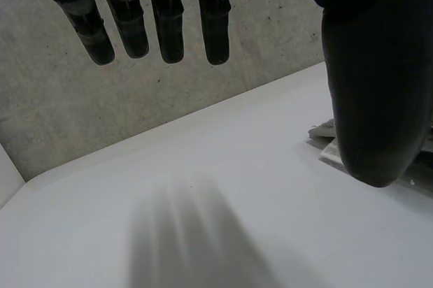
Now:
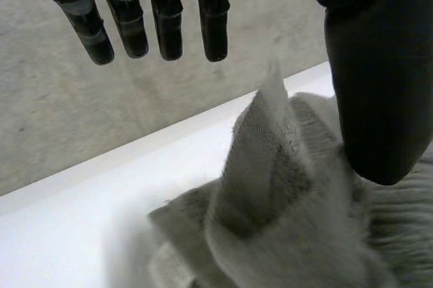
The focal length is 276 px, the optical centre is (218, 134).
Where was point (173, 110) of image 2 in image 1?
[272, 69]
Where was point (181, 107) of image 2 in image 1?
[279, 66]
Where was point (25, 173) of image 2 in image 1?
[159, 115]
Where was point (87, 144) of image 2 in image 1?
[203, 95]
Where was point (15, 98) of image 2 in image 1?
[155, 55]
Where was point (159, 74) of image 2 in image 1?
[262, 36]
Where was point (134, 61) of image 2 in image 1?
[243, 24]
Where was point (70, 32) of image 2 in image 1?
[195, 0]
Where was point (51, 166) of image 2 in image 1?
[177, 111]
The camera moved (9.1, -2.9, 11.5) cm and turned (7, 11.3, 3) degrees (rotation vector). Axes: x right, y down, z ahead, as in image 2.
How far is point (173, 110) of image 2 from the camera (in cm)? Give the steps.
Same point in image 1: (272, 69)
Lens distortion: small
Without the rotation = (272, 69) rotated by (-7, -11.3, -3) degrees = (214, 103)
Parallax in x = 214 - 173 = 41 px
Pixels from centre = 214 - 218 = -4 px
Depth = (focal length * move right - pixels from centre * move ahead) / parallax = (276 * 9.1 - (-4) * 11.5) / 41 = (2511.6 - (-46)) / 41 = 2557.6 / 41 = 62.4 cm
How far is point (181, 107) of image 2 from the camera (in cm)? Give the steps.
Same point in image 1: (279, 66)
Lens distortion: small
Without the rotation = (279, 66) rotated by (-7, -11.3, -3) degrees = (220, 101)
Parallax in x = 220 - 181 = 39 px
Pixels from centre = 220 - 218 = 2 px
Depth = (focal length * move right - pixels from centre * move ahead) / parallax = (276 * 9.1 - 2 * 11.5) / 39 = (2511.6 - 23) / 39 = 2488.6 / 39 = 63.8 cm
